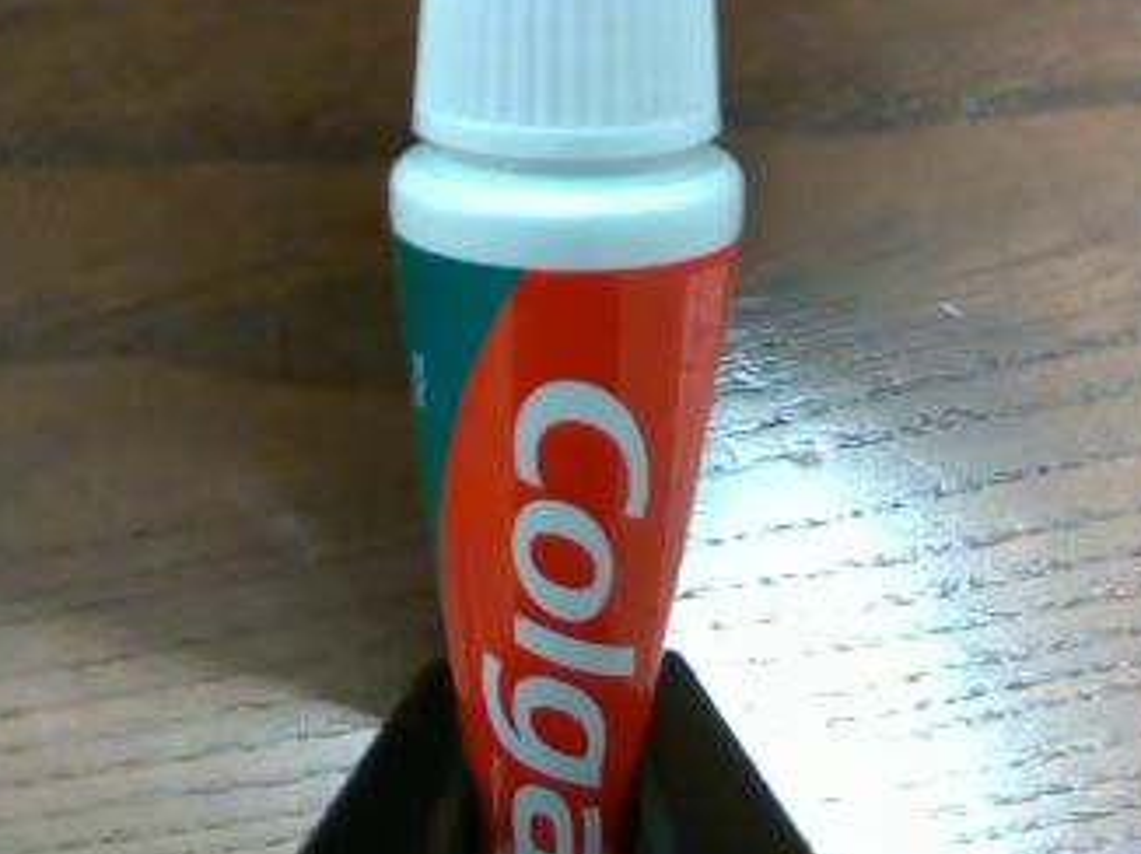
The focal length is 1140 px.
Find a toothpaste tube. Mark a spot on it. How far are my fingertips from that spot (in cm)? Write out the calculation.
Where the fingertips would meet: pixel (517, 711), depth ≈ 9.5 cm
Toothpaste tube: pixel (568, 187), depth ≈ 6.1 cm
Ahead = object depth − fingertip depth = 6.1 − 9.5 = -3.4 cm
Right of the fingertips ≈ 0.3 cm
Down from the fingertips ≈ -4.0 cm
Straight-line distance = √(ahead² + right² + down²) = √((-3.4)² + 0.3² + (-4.0)²) = 5.3 cm
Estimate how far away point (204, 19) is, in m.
0.08
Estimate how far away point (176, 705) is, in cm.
9.8
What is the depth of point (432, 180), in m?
0.06
